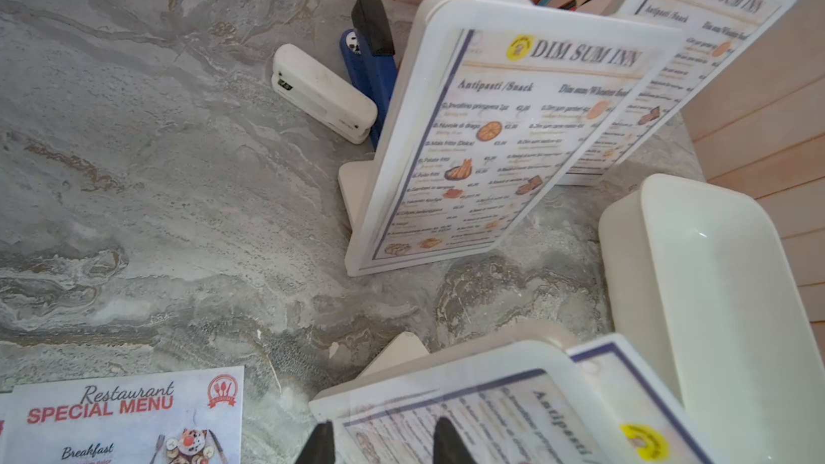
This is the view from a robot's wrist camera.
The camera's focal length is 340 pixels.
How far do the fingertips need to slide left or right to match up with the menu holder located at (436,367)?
21 mm right
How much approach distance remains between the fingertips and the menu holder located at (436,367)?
38 mm
